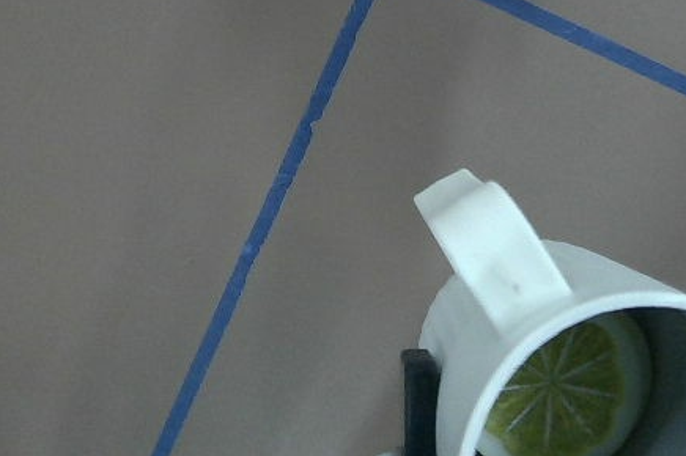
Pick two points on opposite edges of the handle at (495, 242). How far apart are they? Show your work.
Physical span ≈ 2.2 cm
Edge pixels: (453, 269), (528, 223)
Span in the image = √((528 - 453)² + (269 - 223)²) = 88 px
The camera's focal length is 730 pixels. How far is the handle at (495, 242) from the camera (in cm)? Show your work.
Distance = focal length × physical span / span in the image = 730 × 2.2 / 88 = 18.3 cm
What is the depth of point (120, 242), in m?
0.41
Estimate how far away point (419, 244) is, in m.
0.42
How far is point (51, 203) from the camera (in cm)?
40.2
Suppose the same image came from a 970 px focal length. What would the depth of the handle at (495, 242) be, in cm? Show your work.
Distance = focal length × physical span / span in the image = 970 × 2.2 / 88 = 24.2 cm
